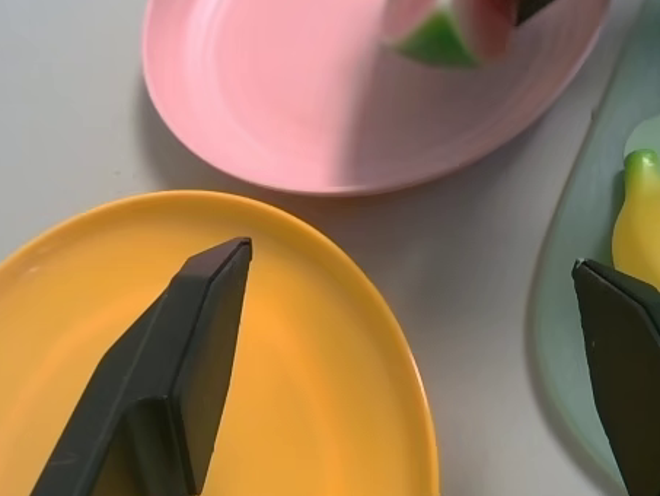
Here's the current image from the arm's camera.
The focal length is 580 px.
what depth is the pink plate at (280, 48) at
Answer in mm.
261 mm

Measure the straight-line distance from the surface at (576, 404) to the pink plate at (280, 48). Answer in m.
0.19 m

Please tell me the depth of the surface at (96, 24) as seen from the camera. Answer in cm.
31 cm

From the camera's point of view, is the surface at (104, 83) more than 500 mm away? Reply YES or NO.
NO

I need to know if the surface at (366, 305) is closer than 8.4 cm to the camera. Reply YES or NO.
NO

